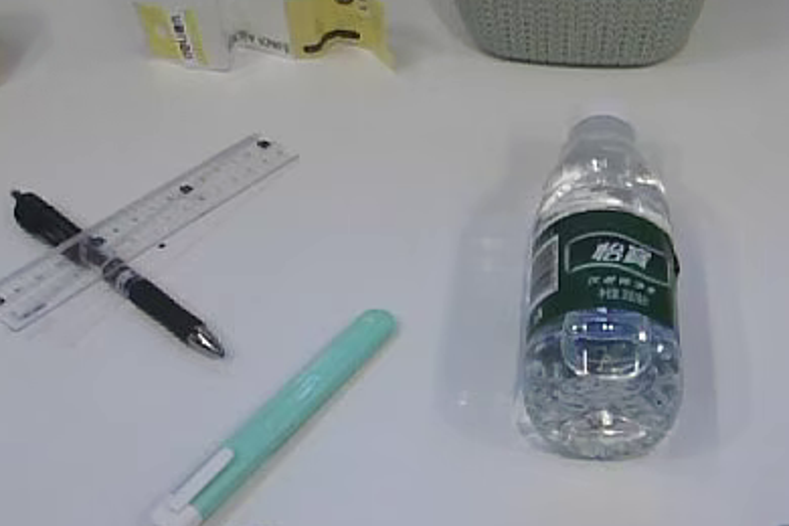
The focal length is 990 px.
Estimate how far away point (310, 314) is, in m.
0.44
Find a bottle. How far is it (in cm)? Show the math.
Location: (605, 292)
Edges: (527, 289), (678, 289)
Apparent size = 678 - 527 = 151 px
True size: about 5.9 cm
Distance = focal length * true size / apparent size = 990 * 5.9 / 151 = 38.7 cm
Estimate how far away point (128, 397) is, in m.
0.41
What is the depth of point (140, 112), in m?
0.52
